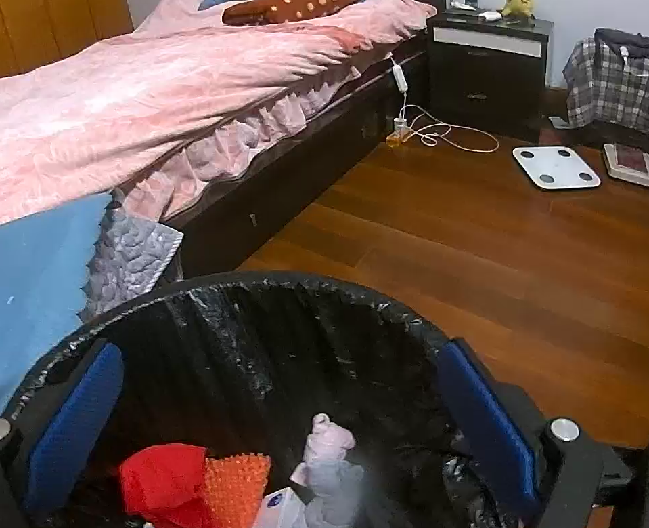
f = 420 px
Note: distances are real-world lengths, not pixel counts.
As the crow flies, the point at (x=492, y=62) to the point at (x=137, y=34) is 1.826m.
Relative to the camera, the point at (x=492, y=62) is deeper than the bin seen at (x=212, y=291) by 1.056m.
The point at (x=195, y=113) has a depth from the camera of 0.868m.
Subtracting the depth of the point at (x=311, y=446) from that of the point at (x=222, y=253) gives 0.718m.
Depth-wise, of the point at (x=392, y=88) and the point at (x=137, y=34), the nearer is the point at (x=392, y=88).
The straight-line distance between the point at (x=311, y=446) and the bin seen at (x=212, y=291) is 0.159m.
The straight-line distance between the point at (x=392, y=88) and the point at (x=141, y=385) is 1.455m.
